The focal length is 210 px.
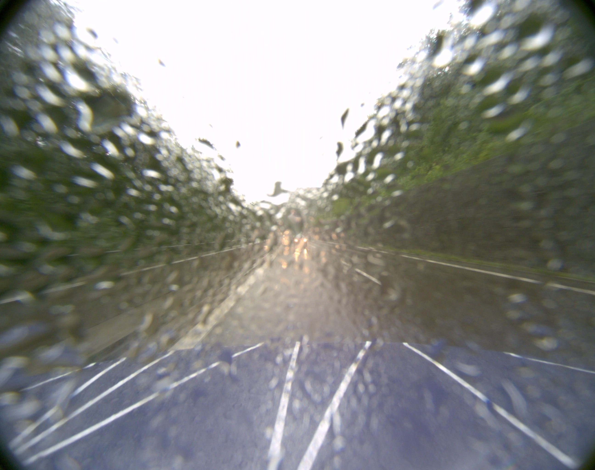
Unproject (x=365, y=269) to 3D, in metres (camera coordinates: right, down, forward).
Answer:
(2.93, 1.39, 9.11)

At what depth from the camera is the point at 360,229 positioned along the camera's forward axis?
87.2ft

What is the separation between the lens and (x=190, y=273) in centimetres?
612

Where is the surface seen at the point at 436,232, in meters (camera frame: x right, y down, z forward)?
(8.25, -0.31, 12.49)

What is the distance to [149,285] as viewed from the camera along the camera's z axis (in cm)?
442

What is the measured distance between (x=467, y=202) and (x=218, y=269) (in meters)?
12.5

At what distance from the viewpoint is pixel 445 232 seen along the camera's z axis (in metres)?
11.7

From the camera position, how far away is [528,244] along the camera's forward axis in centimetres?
742

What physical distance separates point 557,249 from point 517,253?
43.0 inches

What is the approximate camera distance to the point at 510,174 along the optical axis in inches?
352

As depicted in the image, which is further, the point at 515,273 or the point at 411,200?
the point at 411,200

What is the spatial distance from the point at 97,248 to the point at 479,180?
16.3m

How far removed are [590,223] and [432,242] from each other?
657 centimetres

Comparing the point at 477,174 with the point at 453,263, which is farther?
the point at 477,174

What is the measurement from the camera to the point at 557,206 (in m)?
6.88

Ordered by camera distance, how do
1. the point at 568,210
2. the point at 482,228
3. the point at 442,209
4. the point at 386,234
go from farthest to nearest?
the point at 386,234, the point at 442,209, the point at 482,228, the point at 568,210

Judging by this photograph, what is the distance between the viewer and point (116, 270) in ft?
29.9

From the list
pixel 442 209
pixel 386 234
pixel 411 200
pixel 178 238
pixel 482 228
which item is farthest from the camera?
pixel 386 234

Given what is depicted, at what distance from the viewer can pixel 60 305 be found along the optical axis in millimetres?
2754

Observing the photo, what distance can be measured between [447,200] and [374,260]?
592 cm

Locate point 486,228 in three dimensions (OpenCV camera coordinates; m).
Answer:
(8.32, -0.41, 9.23)

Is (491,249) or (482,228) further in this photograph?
(482,228)

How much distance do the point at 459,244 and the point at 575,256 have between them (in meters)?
4.46
